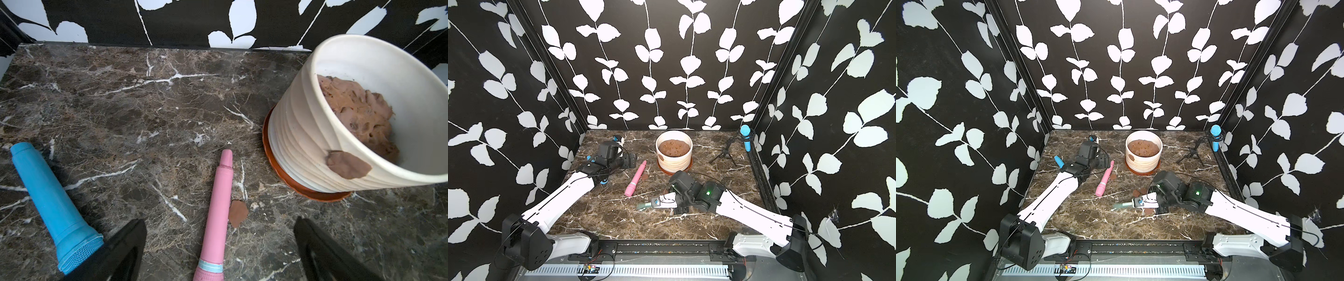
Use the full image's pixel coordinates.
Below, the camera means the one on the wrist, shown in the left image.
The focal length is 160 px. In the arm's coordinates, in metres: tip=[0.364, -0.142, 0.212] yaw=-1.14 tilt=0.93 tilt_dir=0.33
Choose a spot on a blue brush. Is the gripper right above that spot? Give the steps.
Blue brush: at (48, 197)
Where the gripper would land: (206, 220)
Gap right in the image: about -0.231 m
Gap up in the image: about 0.030 m
Image right, in the arm's axes = (cos(yaw), sin(yaw)) = (cos(-1.14), sin(-1.14)) = (0.418, -0.909)
Image up, in the arm's axes = (-sin(yaw), cos(yaw)) = (0.909, 0.418)
Move = gap right * image right + gap up * image up = -0.231 * (0.418, -0.909) + 0.030 * (0.909, 0.418) = (-0.069, 0.223) m
New position = tip + move = (0.364, -0.142) + (-0.069, 0.223) = (0.295, 0.081) m
Distance to move = sqrt((-0.069)^2 + 0.223^2) = 0.233 m
Lined up (within 0.02 m)? 0.233 >= 0.02, so no
